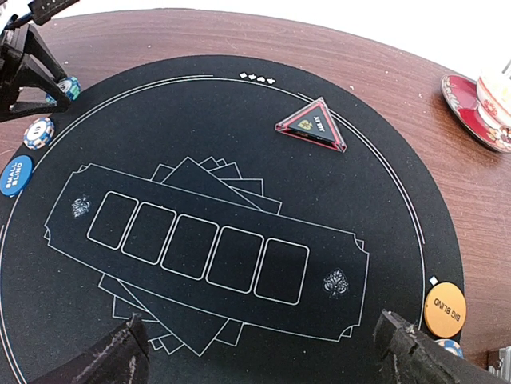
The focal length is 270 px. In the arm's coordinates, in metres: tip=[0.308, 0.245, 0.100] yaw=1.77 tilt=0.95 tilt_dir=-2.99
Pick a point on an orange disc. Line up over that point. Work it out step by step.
Orange disc: at (445, 304)
Going straight down, the gripper lands at: (256, 335)
Gap right in the picture ≈ 0.160 m
Gap up in the picture ≈ 0.006 m
Picture right, in the arm's axes = (cos(yaw), sin(yaw)) = (cos(1.77), sin(1.77)) = (-0.198, 0.980)
Picture up, in the arm's axes = (-sin(yaw), cos(yaw)) = (-0.980, -0.198)
Move = gap right × picture right + gap up × picture up = 0.160 × (-0.198, 0.980) + 0.006 × (-0.980, -0.198) = (-0.038, 0.156) m
Target = tip + move = (0.308, 0.245) + (-0.038, 0.156) = (0.270, 0.401) m
Length of the move = √((-0.038)² + 0.156²) = 0.161 m
Lined up before the move (within 0.02 m)? 0.161 ≥ 0.02, so no
